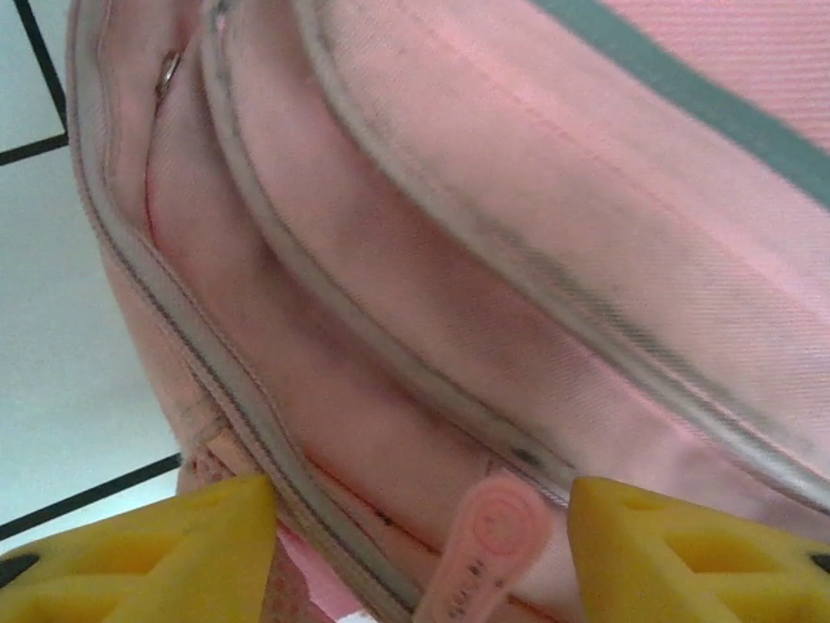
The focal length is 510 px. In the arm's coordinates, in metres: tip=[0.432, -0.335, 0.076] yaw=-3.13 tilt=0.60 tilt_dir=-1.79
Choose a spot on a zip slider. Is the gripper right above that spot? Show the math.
Zip slider: at (502, 526)
Going straight down, the gripper lands at: (420, 501)
Error right in the image ≈ 0.009 m
Error up in the image ≈ 0.001 m
Image right, in the arm's axes = (cos(yaw), sin(yaw)) = (cos(-3.13), sin(-3.13)) = (-1.000, -0.012)
Image up, in the arm's axes = (-sin(yaw), cos(yaw)) = (0.012, -1.000)
Move = error right · image right + error up · image up = 0.009 · (-1.000, -0.012) + 0.001 · (0.012, -1.000) = (-0.009, -0.001) m
Goal = tip + move = (0.432, -0.335) + (-0.009, -0.001) = (0.423, -0.336) m
Distance to move = √((-0.009)² + (-0.001)²) = 0.009 m
Lined up (within 0.02 m)? 0.009 < 0.02, so yes
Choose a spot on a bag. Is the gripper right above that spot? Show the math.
Bag: at (620, 314)
Going straight down, the gripper lands at: (420, 501)
Error right in the image ≈ 0.038 m
Error up in the image ≈ 0.035 m
Image right, in the arm's axes = (cos(yaw), sin(yaw)) = (cos(-3.13), sin(-3.13)) = (-1.000, -0.012)
Image up, in the arm's axes = (-sin(yaw), cos(yaw)) = (0.012, -1.000)
Move = error right · image right + error up · image up = 0.038 · (-1.000, -0.012) + 0.035 · (0.012, -1.000) = (-0.038, -0.035) m
Goal = tip + move = (0.432, -0.335) + (-0.038, -0.035) = (0.394, -0.370) m
Distance to move = √((-0.038)² + (-0.035)²) = 0.052 m
Lined up (within 0.02 m)? 0.052 ≥ 0.02, so no
